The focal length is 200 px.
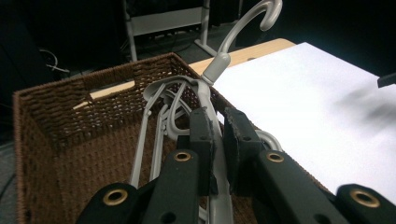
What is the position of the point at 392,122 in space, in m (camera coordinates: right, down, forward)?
(0.459, 0.025, 0.475)

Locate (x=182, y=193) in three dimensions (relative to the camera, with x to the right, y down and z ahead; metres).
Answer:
(-0.004, 0.022, 0.055)

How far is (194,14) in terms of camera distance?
6.394 feet

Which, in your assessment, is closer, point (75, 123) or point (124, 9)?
point (75, 123)

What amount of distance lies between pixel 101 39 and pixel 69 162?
1345mm

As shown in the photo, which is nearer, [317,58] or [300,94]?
[300,94]

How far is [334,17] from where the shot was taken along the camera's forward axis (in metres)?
0.905

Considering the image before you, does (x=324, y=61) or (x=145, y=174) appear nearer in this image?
(x=145, y=174)

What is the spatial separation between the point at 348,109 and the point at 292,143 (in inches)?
8.31

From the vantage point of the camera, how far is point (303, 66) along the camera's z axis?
641 mm

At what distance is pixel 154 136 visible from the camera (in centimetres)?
38.6

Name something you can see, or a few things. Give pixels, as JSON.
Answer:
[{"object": "grey hanger", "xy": [205, 95]}]

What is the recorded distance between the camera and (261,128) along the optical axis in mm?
439

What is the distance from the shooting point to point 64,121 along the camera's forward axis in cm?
34.8

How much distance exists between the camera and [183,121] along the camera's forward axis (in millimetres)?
395

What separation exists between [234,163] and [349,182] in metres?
0.392

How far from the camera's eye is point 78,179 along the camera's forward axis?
0.315 m

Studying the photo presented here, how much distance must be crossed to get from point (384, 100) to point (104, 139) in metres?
0.691
